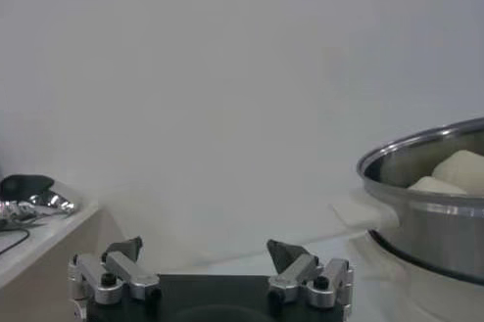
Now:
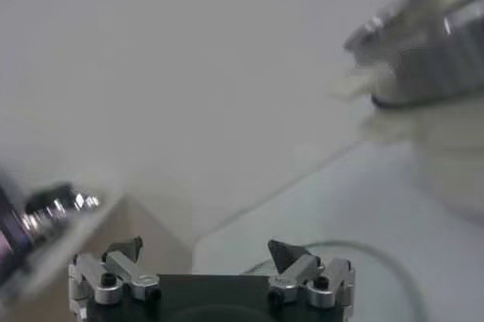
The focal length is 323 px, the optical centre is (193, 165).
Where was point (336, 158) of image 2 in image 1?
[314, 237]
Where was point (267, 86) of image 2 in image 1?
[272, 150]
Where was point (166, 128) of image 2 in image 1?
[163, 156]
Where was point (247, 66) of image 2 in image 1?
[259, 125]
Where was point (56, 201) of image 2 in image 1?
[32, 195]
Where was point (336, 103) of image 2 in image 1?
[330, 187]
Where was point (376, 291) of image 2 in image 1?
out of view
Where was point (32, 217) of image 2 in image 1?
[2, 201]
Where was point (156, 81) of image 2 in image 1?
[168, 109]
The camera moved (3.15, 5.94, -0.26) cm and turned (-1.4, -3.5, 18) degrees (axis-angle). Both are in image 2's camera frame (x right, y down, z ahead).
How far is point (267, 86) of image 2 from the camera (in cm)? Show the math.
Match in image 1: (272, 150)
Lens distortion: small
With the camera's turn undone = (272, 150) rotated by (1.4, 3.5, -18) degrees = (283, 115)
Disparity in y = 115 − 86 = 29 px
Pixels from centre = 115 − 165 = -50 px
Depth = (focal length × move down − pixels from centre × move ahead) / disparity = (323 × 5.94 − (-50) × (-0.26)) / 29 = (1918.62 − 13) / 29 = 1905.62 / 29 = 65.7 cm
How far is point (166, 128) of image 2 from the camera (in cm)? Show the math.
Match in image 1: (163, 156)
Lens distortion: small
With the camera's turn undone = (163, 156) rotated by (1.4, 3.5, -18) degrees = (180, 155)
Disparity in y = 155 − 128 = 27 px
Pixels from centre = 155 − 165 = -10 px
Depth = (focal length × move down − pixels from centre × move ahead) / disparity = (323 × 5.94 − (-10) × (-0.26)) / 27 = (1918.62 − 2.6) / 27 = 1916.02 / 27 = 71.0 cm
